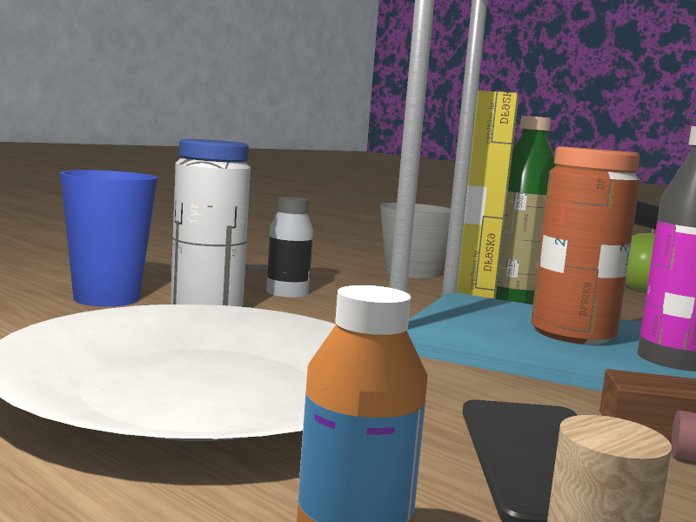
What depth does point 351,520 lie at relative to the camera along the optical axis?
30.9cm

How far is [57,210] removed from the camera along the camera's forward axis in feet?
3.946

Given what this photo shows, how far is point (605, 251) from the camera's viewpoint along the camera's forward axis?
1.922 feet

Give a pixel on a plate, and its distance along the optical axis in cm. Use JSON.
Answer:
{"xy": [165, 370], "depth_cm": 51.2}

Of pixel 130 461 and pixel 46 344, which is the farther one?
pixel 46 344

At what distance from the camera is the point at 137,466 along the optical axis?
38.3 centimetres

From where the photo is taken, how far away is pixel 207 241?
641 mm

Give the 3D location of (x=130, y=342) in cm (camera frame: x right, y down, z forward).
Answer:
(-15.4, 5.8, 55.0)

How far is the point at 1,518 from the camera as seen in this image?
1.074ft

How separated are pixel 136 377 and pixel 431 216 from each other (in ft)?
1.500

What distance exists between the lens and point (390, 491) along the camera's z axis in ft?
1.017

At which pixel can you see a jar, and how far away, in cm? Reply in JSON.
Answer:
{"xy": [210, 223], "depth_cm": 63.9}

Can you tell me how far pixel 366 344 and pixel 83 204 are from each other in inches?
16.42

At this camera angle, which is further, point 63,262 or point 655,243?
point 63,262

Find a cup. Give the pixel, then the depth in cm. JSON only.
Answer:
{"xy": [107, 233], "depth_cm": 65.2}

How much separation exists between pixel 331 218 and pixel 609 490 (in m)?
1.072

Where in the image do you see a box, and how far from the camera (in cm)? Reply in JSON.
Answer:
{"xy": [487, 192], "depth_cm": 76.6}

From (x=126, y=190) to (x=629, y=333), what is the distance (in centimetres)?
43.6

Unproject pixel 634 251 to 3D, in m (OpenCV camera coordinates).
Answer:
(0.331, -0.011, 0.899)

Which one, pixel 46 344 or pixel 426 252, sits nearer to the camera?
pixel 46 344

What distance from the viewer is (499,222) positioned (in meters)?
0.767
